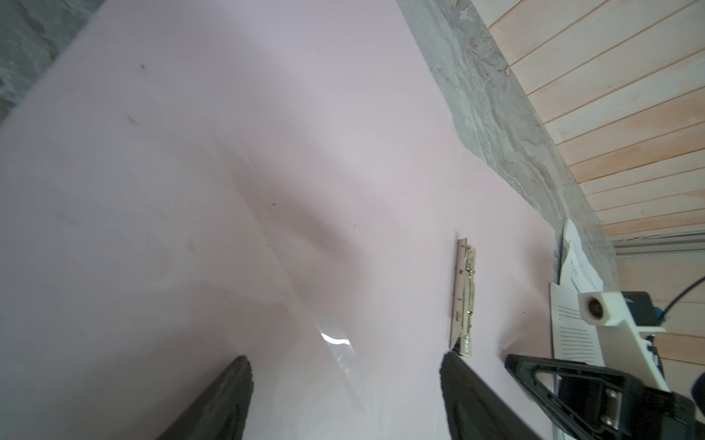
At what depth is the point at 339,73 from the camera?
0.185 m

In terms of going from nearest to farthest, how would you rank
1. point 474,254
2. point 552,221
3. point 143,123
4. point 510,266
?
point 143,123
point 474,254
point 510,266
point 552,221

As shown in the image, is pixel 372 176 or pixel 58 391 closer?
pixel 58 391

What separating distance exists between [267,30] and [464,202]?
0.222m

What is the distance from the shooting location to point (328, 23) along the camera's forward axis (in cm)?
18.7

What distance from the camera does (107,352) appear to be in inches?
3.78

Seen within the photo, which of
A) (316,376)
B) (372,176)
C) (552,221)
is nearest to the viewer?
(316,376)

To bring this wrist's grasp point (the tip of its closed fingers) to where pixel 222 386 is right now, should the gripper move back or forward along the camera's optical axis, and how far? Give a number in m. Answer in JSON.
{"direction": "back", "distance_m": 0.017}

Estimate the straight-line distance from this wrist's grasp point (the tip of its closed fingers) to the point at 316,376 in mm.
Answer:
58

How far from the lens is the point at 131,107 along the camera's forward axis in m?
0.112

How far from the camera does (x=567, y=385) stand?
0.245 metres

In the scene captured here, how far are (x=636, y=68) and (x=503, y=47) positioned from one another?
201 mm

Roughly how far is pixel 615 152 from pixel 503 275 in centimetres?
48.2

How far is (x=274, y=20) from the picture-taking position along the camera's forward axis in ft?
0.526

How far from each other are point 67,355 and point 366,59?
241 millimetres

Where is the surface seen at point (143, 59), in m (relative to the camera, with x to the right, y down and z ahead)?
(-0.096, -0.075, 0.117)

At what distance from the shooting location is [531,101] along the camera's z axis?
0.478 m

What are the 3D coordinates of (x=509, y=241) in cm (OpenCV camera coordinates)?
(20.1, 1.6, 30.2)

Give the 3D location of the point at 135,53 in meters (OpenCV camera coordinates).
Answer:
(-0.099, -0.077, 0.116)

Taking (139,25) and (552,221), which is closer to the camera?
(139,25)

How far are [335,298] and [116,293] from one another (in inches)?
4.10

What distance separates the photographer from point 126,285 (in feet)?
0.334

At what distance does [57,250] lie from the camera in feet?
0.304

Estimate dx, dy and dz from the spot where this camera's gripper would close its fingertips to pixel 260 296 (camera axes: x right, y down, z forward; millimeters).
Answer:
(-44, -17, 37)

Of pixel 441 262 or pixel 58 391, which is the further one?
pixel 441 262

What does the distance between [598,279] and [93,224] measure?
2.522 feet

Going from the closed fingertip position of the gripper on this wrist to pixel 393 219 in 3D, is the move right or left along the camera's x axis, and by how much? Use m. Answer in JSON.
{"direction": "right", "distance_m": 0.038}
